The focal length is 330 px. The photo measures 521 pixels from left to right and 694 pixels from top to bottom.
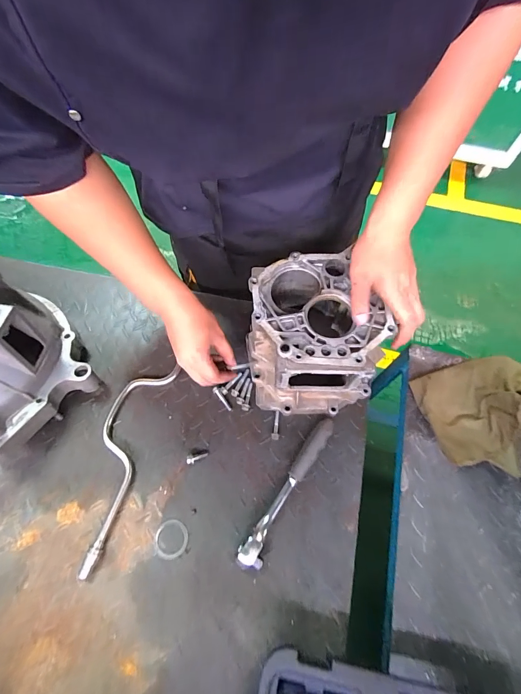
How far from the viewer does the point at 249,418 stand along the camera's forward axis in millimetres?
555

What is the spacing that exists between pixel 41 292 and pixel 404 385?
708mm

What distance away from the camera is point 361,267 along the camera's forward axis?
1.327 feet

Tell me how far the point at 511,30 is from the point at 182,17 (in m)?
0.315

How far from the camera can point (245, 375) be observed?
57.2 cm

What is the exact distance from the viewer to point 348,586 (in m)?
0.456

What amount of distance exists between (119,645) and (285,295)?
1.798ft

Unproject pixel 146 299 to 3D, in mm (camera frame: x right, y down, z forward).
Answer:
(-157, -66, 447)

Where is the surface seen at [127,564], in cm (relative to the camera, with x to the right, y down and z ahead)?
(-19.4, 31.7, 47.5)

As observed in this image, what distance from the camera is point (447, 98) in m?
0.336

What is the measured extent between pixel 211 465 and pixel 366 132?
1.699ft

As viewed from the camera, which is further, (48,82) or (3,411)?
(3,411)

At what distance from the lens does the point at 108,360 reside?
60.1 cm

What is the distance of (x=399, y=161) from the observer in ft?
1.226

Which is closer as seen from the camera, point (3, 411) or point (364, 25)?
point (364, 25)

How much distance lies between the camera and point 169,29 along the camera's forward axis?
0.638ft

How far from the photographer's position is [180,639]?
43.8cm

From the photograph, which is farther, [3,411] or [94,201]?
[3,411]

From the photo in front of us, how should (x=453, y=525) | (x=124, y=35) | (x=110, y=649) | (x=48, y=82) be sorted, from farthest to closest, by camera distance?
(x=453, y=525) → (x=110, y=649) → (x=48, y=82) → (x=124, y=35)

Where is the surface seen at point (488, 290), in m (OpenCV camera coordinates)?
(1.161, -0.285, 1.657)

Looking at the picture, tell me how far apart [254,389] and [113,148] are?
39.3 centimetres

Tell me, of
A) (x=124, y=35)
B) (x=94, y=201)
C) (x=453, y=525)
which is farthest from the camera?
(x=453, y=525)

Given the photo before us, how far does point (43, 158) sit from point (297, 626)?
0.639m
